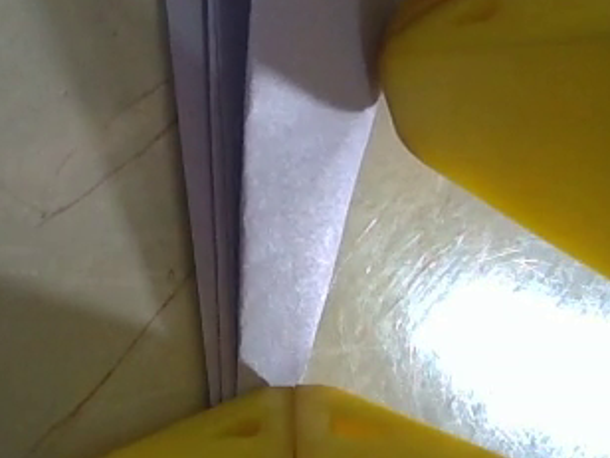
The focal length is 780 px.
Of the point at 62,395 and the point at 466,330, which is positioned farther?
the point at 466,330

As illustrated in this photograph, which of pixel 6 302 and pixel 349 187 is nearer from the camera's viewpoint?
pixel 6 302

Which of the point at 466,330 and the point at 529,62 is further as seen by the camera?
the point at 466,330

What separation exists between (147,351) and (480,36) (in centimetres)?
4.5

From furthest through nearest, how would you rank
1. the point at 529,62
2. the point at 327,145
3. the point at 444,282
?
the point at 444,282 → the point at 327,145 → the point at 529,62

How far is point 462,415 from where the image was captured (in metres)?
0.133

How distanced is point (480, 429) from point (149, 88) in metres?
0.094

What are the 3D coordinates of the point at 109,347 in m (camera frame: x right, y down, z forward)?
(-0.019, 0.011, 0.077)

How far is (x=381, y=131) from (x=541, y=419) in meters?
0.086

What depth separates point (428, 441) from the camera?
0.078m

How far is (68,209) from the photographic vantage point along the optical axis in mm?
69

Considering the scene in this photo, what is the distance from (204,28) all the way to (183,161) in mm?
13

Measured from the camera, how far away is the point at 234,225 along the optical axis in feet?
0.270

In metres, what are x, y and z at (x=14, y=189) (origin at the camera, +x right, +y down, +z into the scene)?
(-0.024, -0.003, 0.064)

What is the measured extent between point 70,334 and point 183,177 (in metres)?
0.018

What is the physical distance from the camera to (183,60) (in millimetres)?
72

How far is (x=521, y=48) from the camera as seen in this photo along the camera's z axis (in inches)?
2.58

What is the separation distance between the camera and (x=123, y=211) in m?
0.073

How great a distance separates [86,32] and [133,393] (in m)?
0.037

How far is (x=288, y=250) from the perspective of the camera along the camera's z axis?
0.287 ft

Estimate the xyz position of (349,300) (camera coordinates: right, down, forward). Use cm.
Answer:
(0.6, 0.9, 10.2)

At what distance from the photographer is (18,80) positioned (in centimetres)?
6.2

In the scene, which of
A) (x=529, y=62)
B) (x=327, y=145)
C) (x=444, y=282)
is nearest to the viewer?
(x=529, y=62)
